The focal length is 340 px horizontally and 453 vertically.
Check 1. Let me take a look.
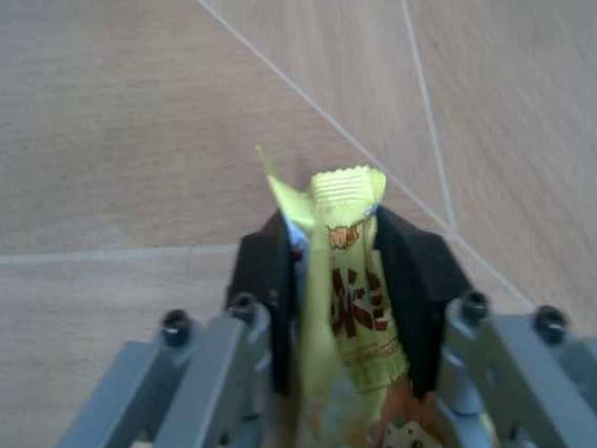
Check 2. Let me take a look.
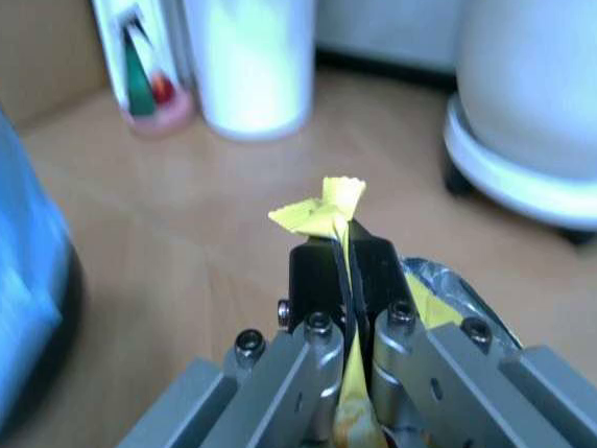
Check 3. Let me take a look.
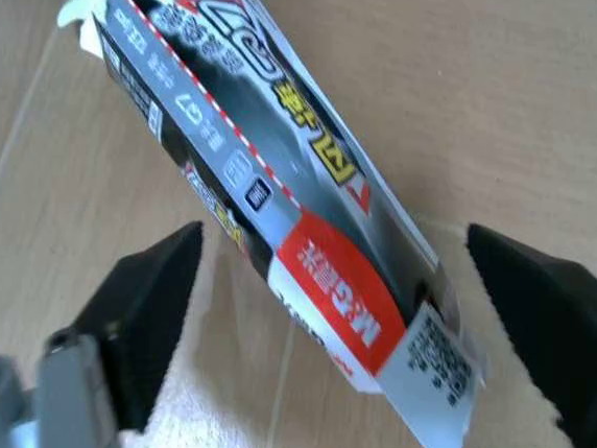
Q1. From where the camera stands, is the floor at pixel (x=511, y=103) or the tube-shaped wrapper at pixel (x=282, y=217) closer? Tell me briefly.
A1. the tube-shaped wrapper

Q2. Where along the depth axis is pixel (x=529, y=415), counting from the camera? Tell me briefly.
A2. That's 14.3 cm.

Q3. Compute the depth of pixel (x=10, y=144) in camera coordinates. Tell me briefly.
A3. I'd estimate 16.0 cm.

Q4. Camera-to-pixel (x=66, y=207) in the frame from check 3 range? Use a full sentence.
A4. Pixel (x=66, y=207) in the frame from check 3 sits about 15.5 cm away.

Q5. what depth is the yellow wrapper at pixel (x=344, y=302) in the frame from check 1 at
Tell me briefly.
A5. Approximately 10.9 cm.

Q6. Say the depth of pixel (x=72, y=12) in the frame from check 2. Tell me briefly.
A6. Roughly 107.1 cm.

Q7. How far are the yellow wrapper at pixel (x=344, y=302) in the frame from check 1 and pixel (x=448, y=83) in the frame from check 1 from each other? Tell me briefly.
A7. Around 12.4 cm.

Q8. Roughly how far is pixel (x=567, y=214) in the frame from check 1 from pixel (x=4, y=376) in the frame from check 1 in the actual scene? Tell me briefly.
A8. 24.2 cm or so.

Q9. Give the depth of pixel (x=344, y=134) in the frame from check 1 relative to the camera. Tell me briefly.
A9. 16.8 cm from the camera.

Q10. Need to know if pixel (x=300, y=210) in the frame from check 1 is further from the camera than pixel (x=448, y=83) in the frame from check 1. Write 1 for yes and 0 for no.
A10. 0

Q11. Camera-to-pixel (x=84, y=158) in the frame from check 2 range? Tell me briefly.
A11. Maybe 90.1 cm.

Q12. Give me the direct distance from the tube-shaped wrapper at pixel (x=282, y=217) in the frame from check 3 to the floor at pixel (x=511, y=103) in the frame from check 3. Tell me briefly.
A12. Approximately 14.2 cm.

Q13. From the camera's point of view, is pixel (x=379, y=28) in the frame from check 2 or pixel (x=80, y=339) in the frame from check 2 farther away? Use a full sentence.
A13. Pixel (x=379, y=28) in the frame from check 2 is the more distant one.

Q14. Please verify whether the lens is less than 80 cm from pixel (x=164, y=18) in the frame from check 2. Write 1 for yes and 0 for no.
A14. 0

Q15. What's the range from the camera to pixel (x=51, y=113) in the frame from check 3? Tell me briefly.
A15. Maybe 16.4 cm.

